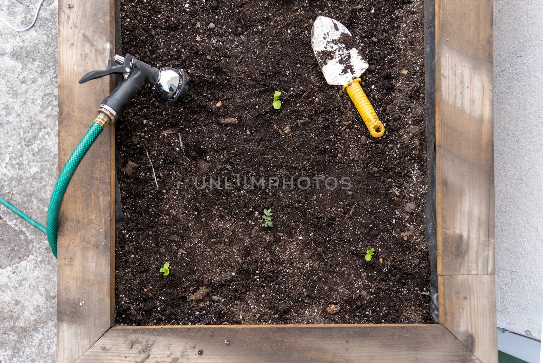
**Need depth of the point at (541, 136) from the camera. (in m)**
0.611

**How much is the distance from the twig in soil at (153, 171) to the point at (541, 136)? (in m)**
0.690

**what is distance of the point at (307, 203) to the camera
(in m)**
0.640

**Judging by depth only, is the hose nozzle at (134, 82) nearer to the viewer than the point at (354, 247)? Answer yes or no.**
yes

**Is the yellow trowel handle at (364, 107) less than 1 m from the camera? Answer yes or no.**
yes

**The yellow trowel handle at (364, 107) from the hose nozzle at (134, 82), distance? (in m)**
0.383

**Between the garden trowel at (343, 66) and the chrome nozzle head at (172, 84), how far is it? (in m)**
0.307

